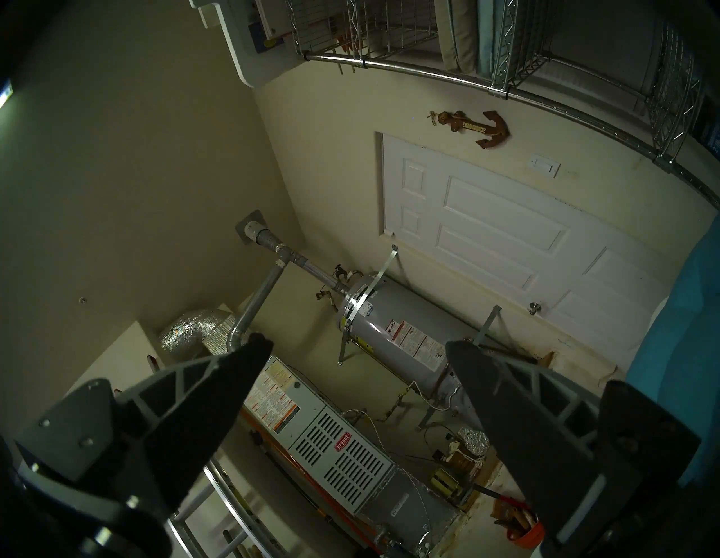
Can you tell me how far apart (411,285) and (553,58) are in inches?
71.78

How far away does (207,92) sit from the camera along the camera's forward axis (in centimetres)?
160.3

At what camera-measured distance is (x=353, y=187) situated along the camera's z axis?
1919mm

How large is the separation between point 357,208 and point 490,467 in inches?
74.23

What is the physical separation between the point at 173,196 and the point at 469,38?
2.034 m

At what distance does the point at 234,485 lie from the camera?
1.213 metres

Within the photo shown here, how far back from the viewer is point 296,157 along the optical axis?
6.997 feet

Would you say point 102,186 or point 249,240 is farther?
point 249,240

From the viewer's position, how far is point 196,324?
2.173 metres

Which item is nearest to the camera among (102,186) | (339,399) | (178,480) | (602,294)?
(178,480)

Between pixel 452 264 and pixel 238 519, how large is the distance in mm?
1847

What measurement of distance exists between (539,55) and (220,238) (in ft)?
7.929

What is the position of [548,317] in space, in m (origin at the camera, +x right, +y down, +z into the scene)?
(1.162, 0.249, 1.566)

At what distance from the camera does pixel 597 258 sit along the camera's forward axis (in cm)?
110.4

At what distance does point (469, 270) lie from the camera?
5.829ft

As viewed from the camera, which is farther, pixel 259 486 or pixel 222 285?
pixel 222 285

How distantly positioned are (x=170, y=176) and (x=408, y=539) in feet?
8.802

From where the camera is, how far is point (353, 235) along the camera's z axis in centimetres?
238.9

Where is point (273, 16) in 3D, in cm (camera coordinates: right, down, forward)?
(-23.9, -73.7, 64.2)

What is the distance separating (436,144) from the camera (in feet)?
4.144

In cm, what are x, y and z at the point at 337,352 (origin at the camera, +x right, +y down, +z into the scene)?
(-18.0, 68.8, 247.0)

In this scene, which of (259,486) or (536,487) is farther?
(259,486)

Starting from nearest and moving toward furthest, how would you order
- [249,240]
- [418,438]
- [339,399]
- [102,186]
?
[102,186]
[418,438]
[339,399]
[249,240]
